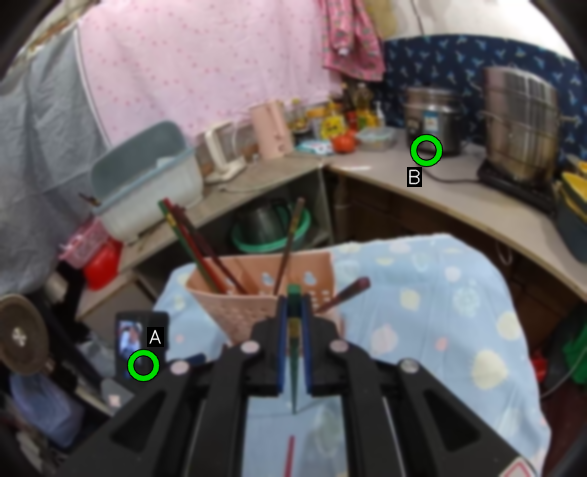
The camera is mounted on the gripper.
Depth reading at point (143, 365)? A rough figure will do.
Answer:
15 cm
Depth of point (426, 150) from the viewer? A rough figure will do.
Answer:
71 cm
